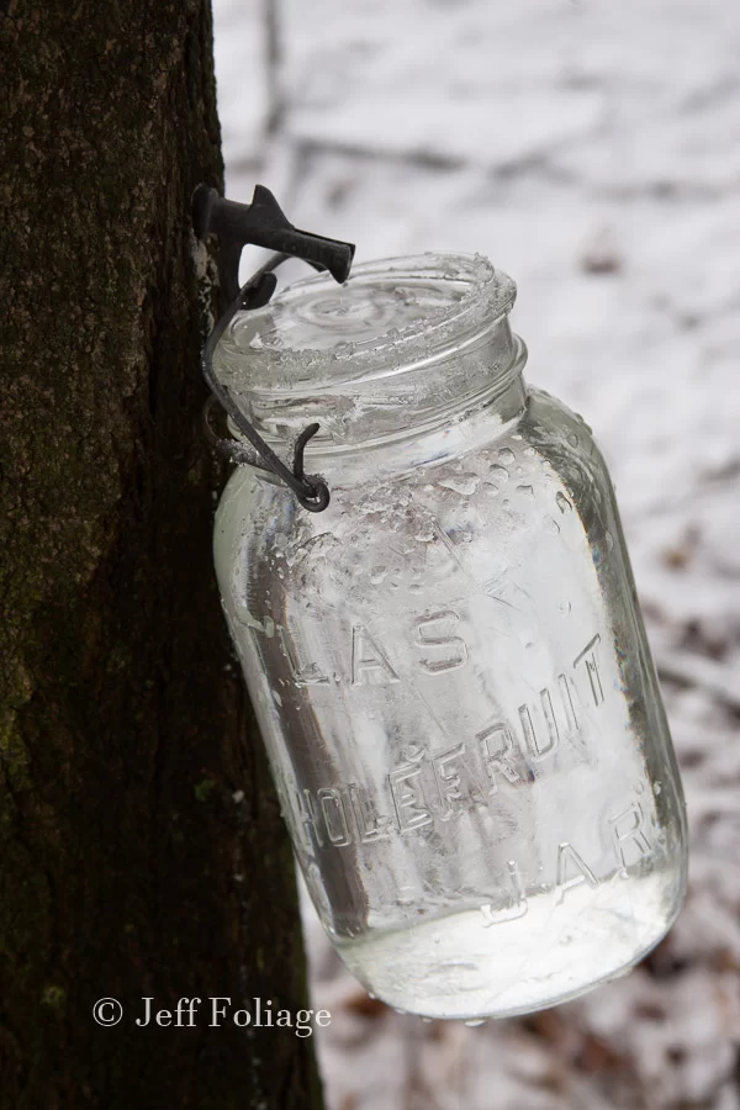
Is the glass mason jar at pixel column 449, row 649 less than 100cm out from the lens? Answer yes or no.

yes

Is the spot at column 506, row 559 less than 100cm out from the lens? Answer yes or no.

yes

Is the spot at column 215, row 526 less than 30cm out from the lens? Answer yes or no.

no

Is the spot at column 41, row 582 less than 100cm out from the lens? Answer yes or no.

yes

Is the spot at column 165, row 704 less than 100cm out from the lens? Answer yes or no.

yes

